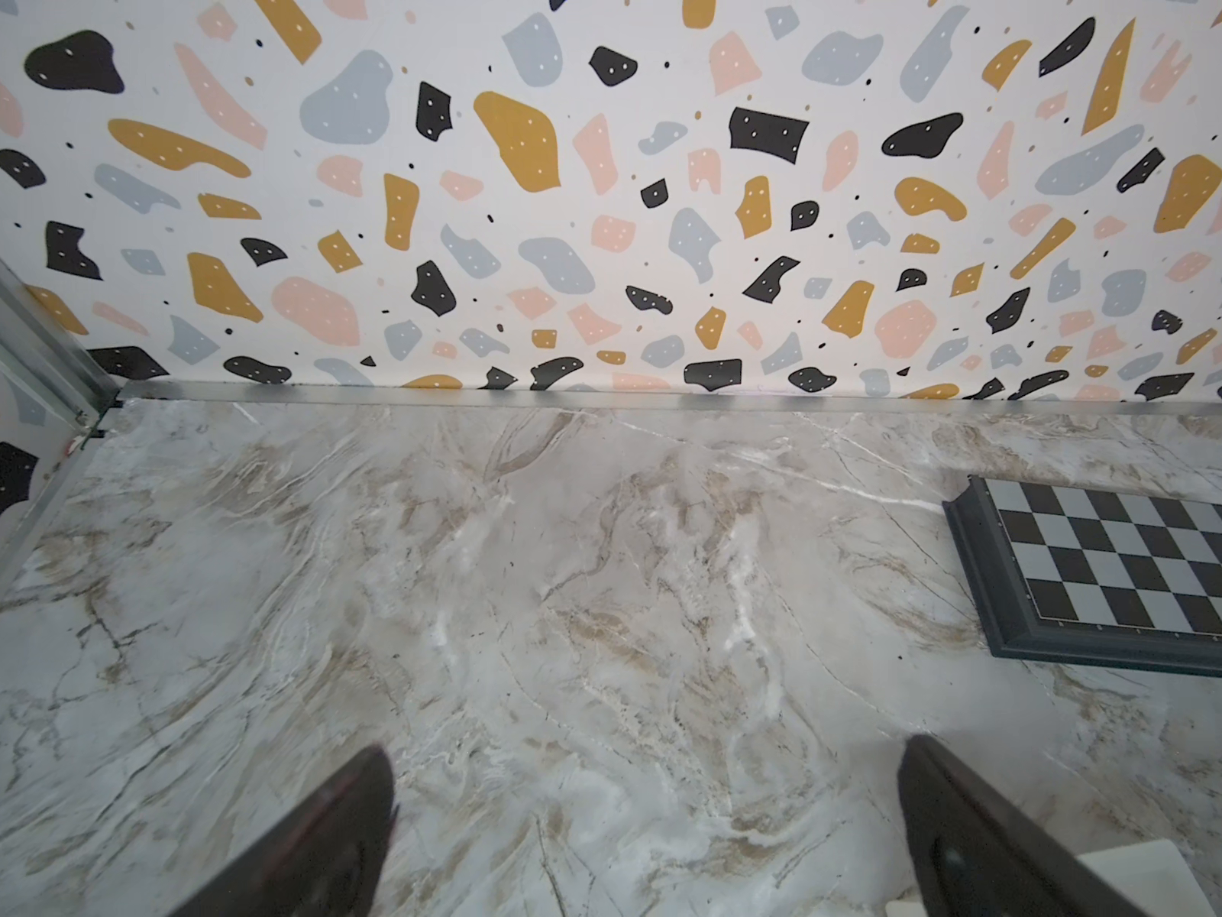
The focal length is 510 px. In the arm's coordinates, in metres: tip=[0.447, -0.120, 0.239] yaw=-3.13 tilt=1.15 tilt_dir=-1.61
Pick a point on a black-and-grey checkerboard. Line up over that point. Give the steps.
Black-and-grey checkerboard: at (1108, 578)
Going straight down, the gripper lands at: (597, 861)
Gap right in the picture: about 0.350 m
Gap up in the picture: about 0.151 m
Picture right, in the arm's axes = (cos(yaw), sin(yaw)) = (cos(-3.13), sin(-3.13)) = (-1.000, -0.012)
Picture up, in the arm's axes = (-sin(yaw), cos(yaw)) = (0.012, -1.000)
Move = gap right * picture right + gap up * picture up = 0.350 * (-1.000, -0.012) + 0.151 * (0.012, -1.000) = (-0.348, -0.155) m
Goal = tip + move = (0.447, -0.120) + (-0.348, -0.155) = (0.099, -0.275) m
Distance to move = sqrt((-0.348)^2 + (-0.155)^2) = 0.381 m
Lined up to begin with (within 0.02 m)? 0.381 >= 0.02, so no
